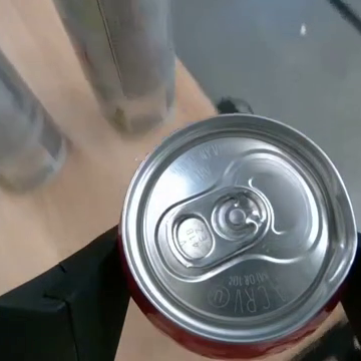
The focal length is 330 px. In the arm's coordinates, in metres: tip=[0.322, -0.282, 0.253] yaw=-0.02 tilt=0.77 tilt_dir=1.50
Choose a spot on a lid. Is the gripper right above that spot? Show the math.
Lid: pixel (239, 236)
Spot straight below the gripper: (239, 235)
Gap right in the picture ≈ -0.004 m
Gap up in the picture ≈ -0.007 m
Picture right, in the arm's axes = (cos(yaw), sin(yaw)) = (cos(-0.02), sin(-0.02)) = (1.000, -0.020)
Picture up, in the arm's axes = (-sin(yaw), cos(yaw)) = (0.020, 1.000)
Move = gap right · picture right + gap up · picture up = -0.004 · (1.000, -0.020) + (-0.007) · (0.020, 1.000) = (-0.004, -0.007) m
Target = tip + move = (0.322, -0.282) + (-0.004, -0.007) = (0.318, -0.289) m
Distance to move = √((-0.004)² + (-0.007)²) = 0.008 m
Lined up (within 0.02 m)? 0.008 < 0.02, so yes
